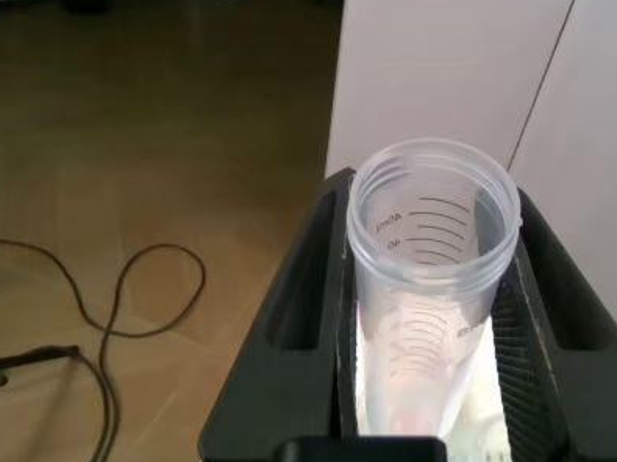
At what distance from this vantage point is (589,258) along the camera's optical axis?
1096 mm

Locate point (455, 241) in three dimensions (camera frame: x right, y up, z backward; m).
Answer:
(0.035, -0.002, -0.118)

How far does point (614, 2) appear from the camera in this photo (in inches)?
30.62

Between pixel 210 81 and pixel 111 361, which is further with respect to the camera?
pixel 210 81

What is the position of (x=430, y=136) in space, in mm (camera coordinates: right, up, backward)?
(250, 193, -1006)

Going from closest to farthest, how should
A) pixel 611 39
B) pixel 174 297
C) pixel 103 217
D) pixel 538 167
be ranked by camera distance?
pixel 611 39
pixel 538 167
pixel 174 297
pixel 103 217

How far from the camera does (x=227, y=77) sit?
220.6cm

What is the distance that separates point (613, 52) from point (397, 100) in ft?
1.297

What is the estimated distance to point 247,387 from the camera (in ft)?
0.247

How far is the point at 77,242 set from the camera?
146.1cm

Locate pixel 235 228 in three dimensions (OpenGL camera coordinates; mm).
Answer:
(-211, 8, -1533)

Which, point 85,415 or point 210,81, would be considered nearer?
point 85,415

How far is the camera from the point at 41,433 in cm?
107.0

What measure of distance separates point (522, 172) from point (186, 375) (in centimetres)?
85.9

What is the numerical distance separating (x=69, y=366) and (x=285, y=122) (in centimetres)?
115.9

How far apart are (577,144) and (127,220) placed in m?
1.217

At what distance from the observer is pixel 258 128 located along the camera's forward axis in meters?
1.933

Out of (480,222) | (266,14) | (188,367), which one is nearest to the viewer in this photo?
(480,222)

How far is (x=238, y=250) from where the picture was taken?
146.5cm

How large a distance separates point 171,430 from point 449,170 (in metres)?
1.101

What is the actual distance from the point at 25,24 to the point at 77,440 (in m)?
2.130

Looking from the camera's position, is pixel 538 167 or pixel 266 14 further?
pixel 266 14

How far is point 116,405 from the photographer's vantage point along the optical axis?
111.9 cm
